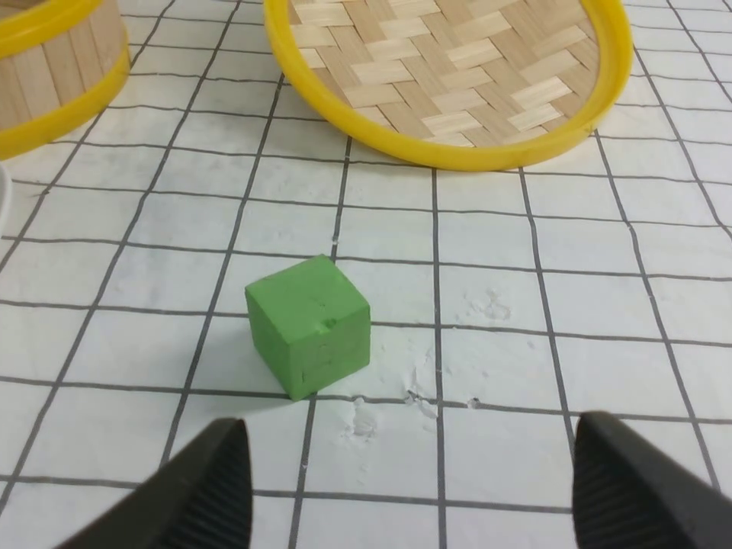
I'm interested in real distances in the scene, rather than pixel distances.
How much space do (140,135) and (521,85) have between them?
0.23 metres

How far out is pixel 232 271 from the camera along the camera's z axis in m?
0.31

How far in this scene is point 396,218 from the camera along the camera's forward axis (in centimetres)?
34.5

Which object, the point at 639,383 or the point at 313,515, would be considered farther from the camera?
the point at 639,383

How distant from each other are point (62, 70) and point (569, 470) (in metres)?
0.32

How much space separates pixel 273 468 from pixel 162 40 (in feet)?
1.14

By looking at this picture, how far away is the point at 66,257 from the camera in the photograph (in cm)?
31.8

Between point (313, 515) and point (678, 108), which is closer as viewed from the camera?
point (313, 515)

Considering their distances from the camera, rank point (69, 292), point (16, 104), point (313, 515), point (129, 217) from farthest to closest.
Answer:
point (16, 104) > point (129, 217) > point (69, 292) > point (313, 515)

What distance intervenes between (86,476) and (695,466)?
21.2cm

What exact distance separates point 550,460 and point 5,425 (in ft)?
0.64

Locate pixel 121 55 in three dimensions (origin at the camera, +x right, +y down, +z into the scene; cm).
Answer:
(-14.9, -13.3, 42.9)

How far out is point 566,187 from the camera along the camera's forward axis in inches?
14.46

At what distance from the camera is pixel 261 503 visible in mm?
230

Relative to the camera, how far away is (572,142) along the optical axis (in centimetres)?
38.9

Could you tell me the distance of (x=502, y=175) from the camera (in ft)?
1.23

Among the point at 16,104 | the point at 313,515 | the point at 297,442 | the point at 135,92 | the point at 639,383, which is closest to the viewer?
the point at 313,515

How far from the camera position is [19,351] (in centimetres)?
27.7

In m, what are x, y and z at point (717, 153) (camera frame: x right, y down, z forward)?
(0.202, -0.069, 0.395)

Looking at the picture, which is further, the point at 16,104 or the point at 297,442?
the point at 16,104

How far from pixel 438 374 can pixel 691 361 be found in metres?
0.10

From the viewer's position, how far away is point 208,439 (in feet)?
0.34

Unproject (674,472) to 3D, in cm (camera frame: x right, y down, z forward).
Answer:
(4.1, 2.7, 9.2)
